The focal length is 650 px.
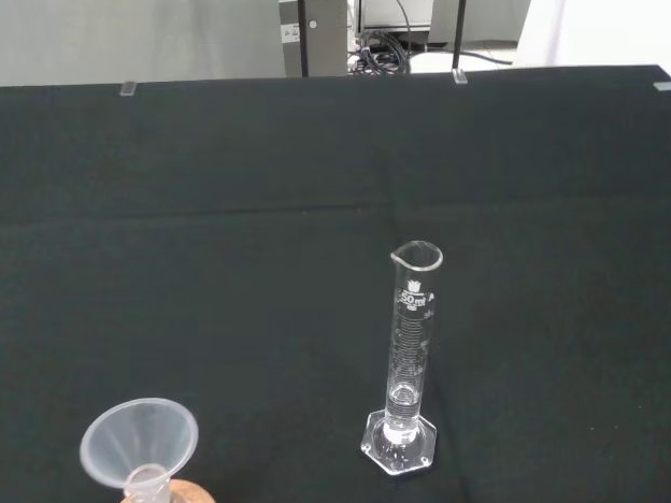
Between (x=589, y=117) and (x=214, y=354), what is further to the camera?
(x=589, y=117)

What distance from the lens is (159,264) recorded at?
0.687m

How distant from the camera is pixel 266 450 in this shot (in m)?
0.520

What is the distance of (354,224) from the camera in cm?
74.2

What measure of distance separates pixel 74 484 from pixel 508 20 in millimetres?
2403

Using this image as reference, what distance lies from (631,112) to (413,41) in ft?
6.463

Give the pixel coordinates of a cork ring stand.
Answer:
[163, 497]

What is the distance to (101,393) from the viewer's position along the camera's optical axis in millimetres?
563

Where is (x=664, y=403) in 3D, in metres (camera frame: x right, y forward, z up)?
(0.277, 0.557, -0.129)

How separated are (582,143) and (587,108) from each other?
4.08 inches

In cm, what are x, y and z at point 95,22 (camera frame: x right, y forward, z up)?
(-64.4, 178.4, 61.7)

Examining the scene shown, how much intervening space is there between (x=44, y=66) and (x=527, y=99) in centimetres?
138.2

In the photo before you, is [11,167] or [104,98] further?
[104,98]

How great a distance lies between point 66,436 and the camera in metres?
0.530

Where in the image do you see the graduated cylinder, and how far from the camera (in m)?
(407, 362), 0.448 m

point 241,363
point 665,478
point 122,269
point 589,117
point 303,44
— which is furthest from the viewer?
point 303,44

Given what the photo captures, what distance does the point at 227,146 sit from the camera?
865mm

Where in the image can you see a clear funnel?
(139, 444)

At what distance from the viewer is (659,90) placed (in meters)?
0.990

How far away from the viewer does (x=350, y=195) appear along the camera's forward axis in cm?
78.5
